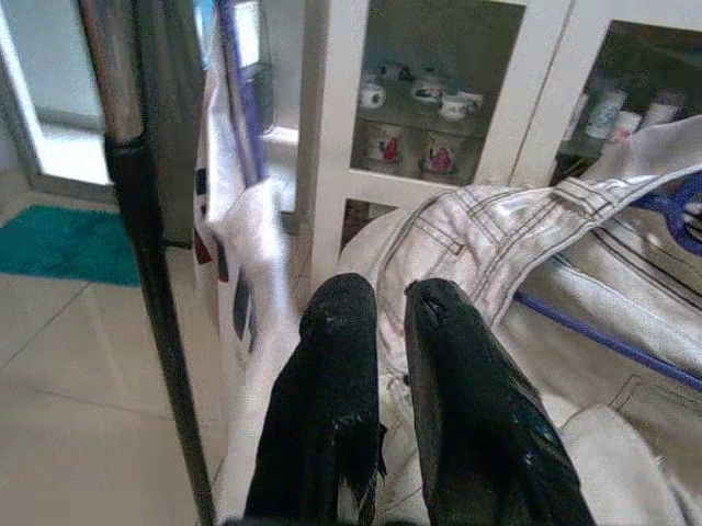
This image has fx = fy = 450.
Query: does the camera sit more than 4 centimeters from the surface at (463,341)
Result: yes
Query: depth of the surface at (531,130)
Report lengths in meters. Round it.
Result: roughly 0.77 meters
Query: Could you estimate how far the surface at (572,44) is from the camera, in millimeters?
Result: roughly 685 millimeters
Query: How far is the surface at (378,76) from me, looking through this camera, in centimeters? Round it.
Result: roughly 84 centimeters
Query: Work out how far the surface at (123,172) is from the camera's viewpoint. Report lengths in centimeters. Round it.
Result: roughly 28 centimeters
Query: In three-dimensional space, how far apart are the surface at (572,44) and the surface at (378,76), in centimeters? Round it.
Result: roughly 33 centimeters
